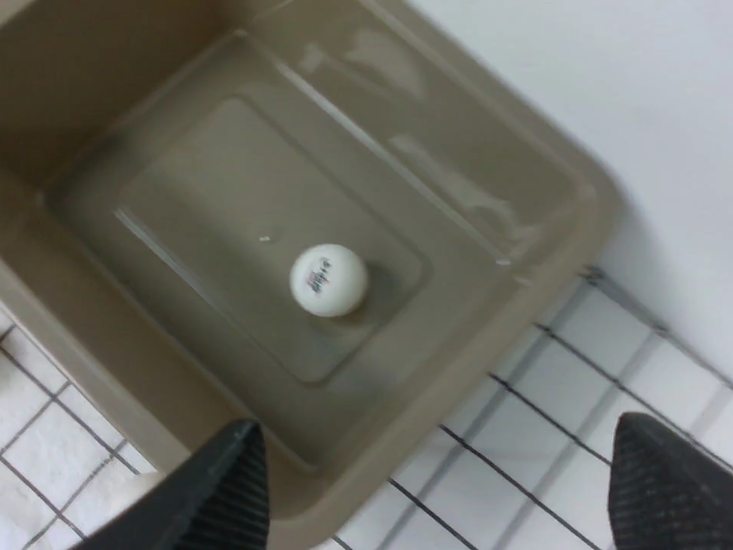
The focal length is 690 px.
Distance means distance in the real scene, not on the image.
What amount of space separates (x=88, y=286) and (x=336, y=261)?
0.419 feet

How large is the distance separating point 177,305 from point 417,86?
0.578 ft

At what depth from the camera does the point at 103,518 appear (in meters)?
0.362

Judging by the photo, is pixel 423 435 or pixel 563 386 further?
pixel 563 386

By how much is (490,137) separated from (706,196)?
0.104 metres

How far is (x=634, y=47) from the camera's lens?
0.247 m

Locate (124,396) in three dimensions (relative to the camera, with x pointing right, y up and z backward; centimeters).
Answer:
(-9.8, -4.9, -28.9)

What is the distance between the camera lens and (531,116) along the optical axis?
31.2cm

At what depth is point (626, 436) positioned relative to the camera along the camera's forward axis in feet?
0.338

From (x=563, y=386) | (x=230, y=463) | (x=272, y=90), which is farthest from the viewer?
(x=272, y=90)

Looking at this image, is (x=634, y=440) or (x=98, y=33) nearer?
(x=634, y=440)

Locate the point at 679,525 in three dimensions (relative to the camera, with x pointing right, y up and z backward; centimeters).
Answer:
(4.0, -3.2, -8.6)

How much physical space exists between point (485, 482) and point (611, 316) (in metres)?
0.115

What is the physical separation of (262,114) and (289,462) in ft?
0.668

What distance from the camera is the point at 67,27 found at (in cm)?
36.3

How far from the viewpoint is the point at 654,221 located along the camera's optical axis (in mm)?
315

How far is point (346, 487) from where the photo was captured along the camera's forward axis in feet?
0.904

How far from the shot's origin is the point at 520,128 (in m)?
0.312

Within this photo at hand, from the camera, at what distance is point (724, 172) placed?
0.257m

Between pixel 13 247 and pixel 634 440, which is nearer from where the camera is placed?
pixel 634 440

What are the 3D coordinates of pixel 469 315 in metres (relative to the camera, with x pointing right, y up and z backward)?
(0.057, -0.023, -0.380)

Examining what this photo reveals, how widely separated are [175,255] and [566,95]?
22.9 cm

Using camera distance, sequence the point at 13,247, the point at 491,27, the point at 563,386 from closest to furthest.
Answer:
the point at 491,27 → the point at 13,247 → the point at 563,386
